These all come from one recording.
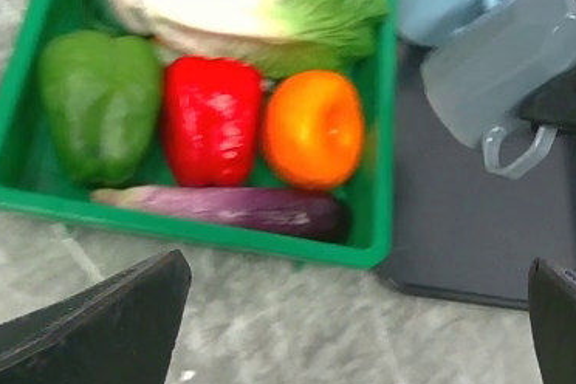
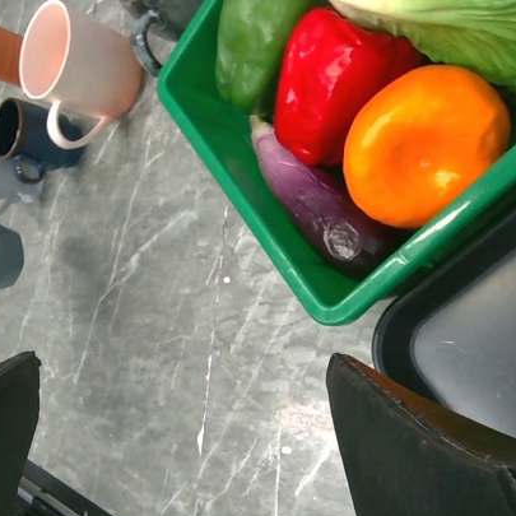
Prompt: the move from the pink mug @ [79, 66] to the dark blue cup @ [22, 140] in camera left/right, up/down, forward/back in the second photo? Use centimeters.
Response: left by 7.3 cm, down by 4.5 cm, forward by 6.3 cm

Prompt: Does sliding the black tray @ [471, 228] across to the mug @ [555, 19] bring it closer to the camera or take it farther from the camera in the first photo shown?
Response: closer

